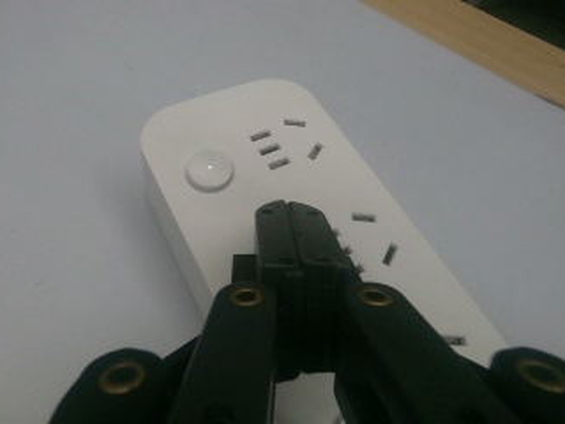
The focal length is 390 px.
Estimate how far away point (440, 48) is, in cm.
22.5
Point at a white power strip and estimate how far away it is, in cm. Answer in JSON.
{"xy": [293, 186], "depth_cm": 12.4}
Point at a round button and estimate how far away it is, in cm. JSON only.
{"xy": [210, 168], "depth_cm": 12.2}
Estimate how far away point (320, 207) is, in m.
0.122
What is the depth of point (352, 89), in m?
0.200
